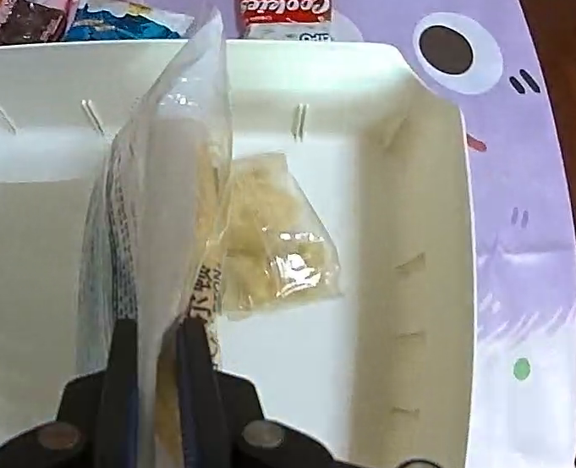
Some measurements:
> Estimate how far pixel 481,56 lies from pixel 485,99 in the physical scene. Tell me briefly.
Best guess: 3.4 centimeters.
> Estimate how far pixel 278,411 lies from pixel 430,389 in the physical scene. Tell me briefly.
Best guess: 8.2 centimeters.
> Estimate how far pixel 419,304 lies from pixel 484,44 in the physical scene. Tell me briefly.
Best guess: 19.7 centimeters.
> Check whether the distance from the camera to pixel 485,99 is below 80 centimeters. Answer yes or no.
Yes
